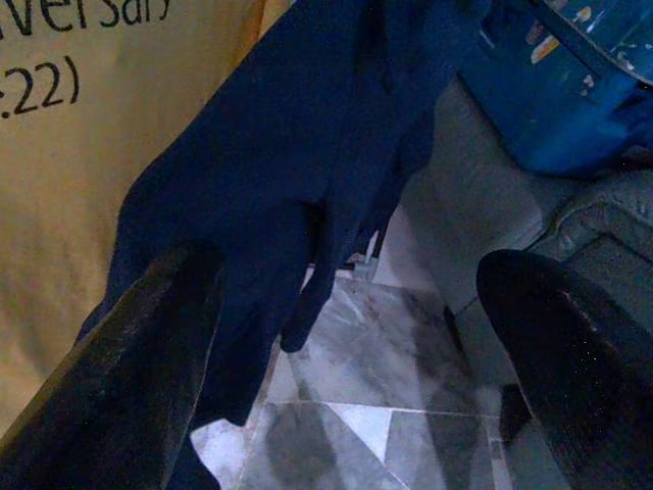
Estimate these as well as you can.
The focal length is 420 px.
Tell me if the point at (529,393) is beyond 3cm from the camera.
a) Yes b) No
a) Yes
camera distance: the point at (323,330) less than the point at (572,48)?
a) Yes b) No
b) No
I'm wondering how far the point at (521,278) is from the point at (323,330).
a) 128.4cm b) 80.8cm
b) 80.8cm
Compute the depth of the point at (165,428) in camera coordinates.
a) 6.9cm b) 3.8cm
a) 6.9cm
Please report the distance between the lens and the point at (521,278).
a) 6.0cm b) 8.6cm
b) 8.6cm
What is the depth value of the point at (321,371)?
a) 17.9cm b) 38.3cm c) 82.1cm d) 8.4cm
c) 82.1cm
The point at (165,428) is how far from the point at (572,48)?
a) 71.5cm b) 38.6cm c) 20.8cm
a) 71.5cm
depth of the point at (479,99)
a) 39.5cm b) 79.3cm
b) 79.3cm
